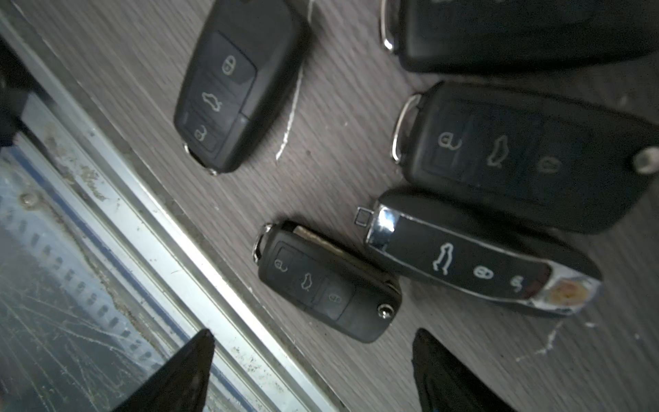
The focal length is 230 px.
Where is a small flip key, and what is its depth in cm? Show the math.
Pixel: (328, 282)
Edges: (257, 240), (392, 320)
Apparent span = √((392 - 257)² + (320 - 240)²) = 157 px
Actual span ≈ 6.7 cm
Distance from the camera = focal length × actual span / apparent span = 230 × 6.7 / 157 = 9.8 cm
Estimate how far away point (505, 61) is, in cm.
6.2
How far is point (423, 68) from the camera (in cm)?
7.1
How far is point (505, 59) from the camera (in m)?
0.062
